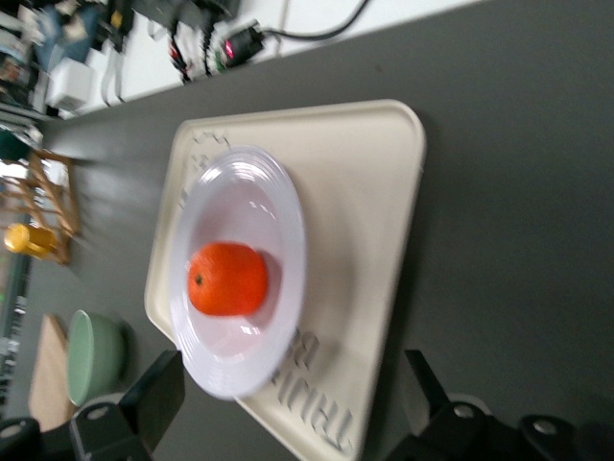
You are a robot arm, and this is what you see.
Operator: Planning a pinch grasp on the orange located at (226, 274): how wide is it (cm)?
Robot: Roughly 6.8 centimeters.
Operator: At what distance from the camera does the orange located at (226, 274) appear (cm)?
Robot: The camera is 30.8 centimeters from the orange located at (226, 274).
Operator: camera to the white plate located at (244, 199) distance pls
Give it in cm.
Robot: Roughly 38.0 centimeters from the viewpoint.
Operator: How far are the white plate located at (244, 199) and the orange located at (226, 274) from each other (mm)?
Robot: ~99 millimeters
